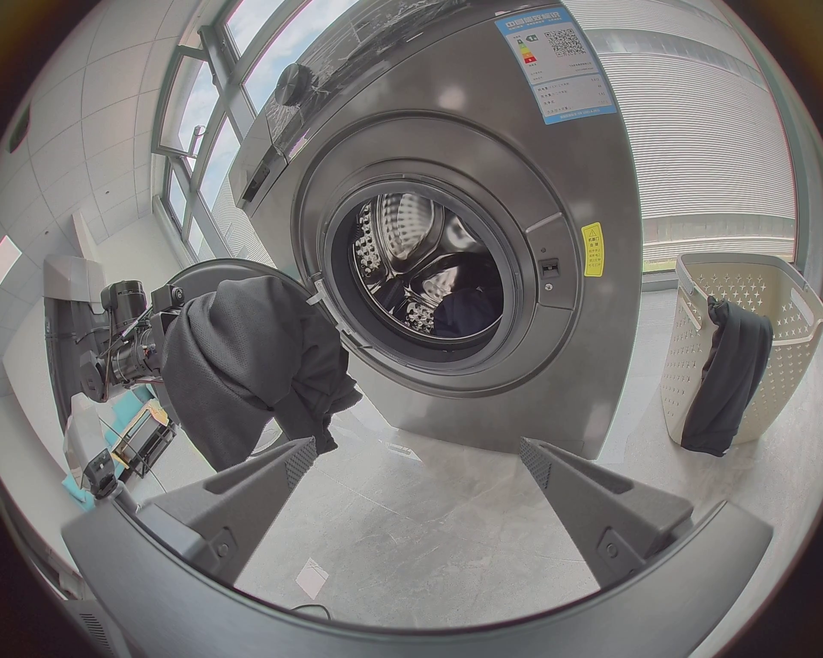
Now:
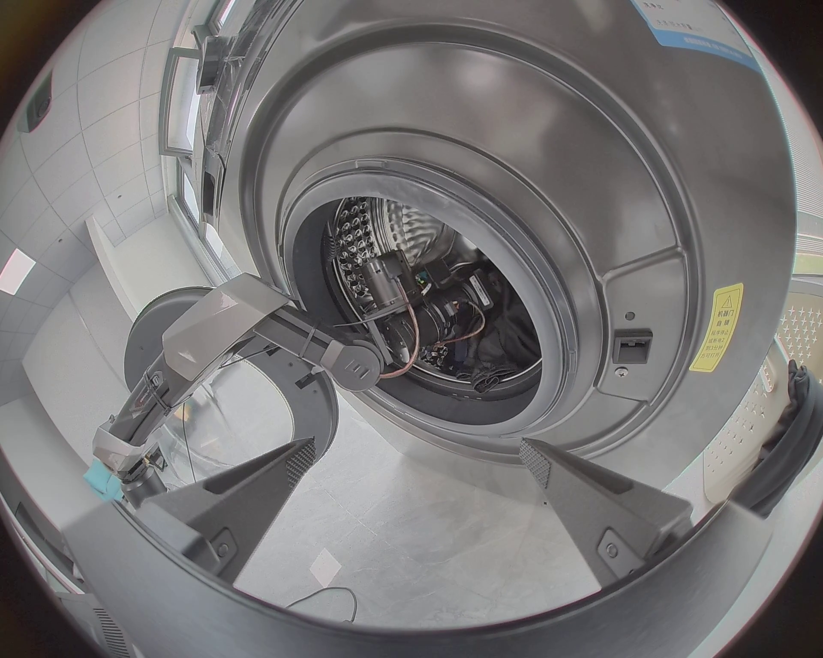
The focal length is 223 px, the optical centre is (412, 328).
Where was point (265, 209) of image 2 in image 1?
[315, 198]
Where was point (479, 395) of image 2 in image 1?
[463, 343]
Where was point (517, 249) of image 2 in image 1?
[482, 220]
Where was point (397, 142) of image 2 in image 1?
[425, 167]
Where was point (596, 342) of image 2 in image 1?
[530, 269]
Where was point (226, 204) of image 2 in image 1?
[274, 192]
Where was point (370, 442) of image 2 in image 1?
[364, 422]
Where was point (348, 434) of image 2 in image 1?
[342, 419]
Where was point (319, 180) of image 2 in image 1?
[372, 182]
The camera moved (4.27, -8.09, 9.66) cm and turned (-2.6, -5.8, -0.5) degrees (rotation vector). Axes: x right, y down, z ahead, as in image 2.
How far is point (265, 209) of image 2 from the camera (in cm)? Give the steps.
Same point in image 1: (315, 198)
Lens distortion: too large to triangulate
Depth ≈ 19.2 cm
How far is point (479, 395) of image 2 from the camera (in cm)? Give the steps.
Same point in image 1: (463, 343)
Lens distortion: small
With the camera's turn undone = (463, 343) rotated by (2.6, 5.8, 0.5) degrees = (487, 334)
Parallax in y = 334 − 395 = -61 px
Pixels from centre = 334 − 328 = 6 px
Depth = (focal length × move down − pixels from centre × move ahead) ÷ parallax = (223 × (-8.09) − 6 × 9.66) ÷ (-61) = (-1804.07 − 57.96) ÷ (-61) = -1862.03 ÷ (-61) = 30.5 cm
